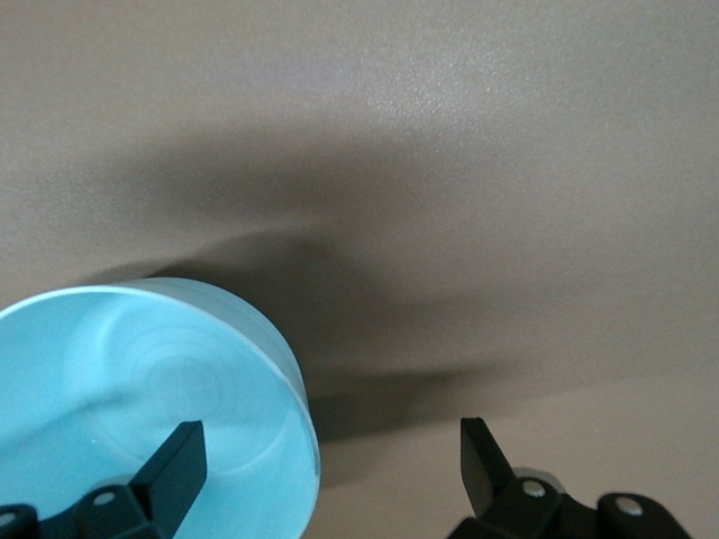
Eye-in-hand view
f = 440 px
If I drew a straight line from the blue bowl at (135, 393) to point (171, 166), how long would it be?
Approx. 9.5 centimeters
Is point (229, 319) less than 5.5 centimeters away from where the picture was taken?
No
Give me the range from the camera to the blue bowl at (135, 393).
Approx. 17.8 centimeters
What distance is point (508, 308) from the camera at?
Approx. 16.7 centimeters
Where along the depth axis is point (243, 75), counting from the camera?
Approx. 14.5 centimeters
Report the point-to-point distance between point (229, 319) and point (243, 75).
Approx. 8.1 centimeters
